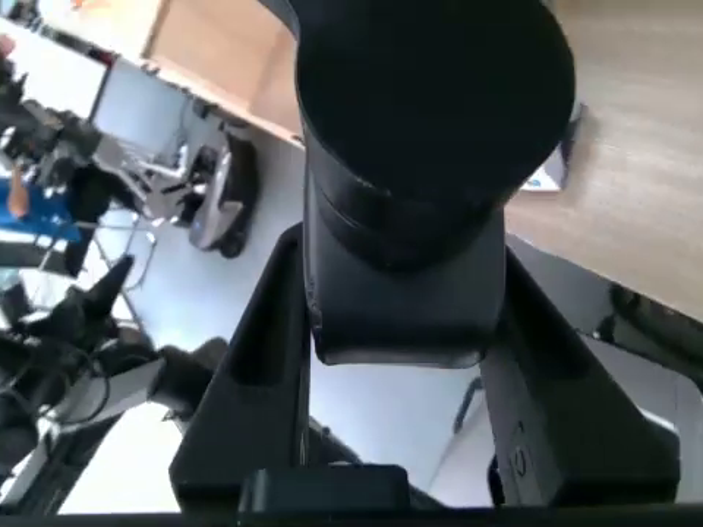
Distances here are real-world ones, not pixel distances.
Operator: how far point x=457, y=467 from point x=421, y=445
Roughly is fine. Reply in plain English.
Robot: 0.4m or so.
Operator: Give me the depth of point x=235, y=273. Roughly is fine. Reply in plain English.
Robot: Roughly 2.2m.
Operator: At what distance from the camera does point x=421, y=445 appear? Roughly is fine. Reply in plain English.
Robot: Roughly 1.4m from the viewpoint.
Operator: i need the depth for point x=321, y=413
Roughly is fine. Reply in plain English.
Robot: I'd say 1.7m.
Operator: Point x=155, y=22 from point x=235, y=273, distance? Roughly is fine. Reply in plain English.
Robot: Best guess: 1.4m.
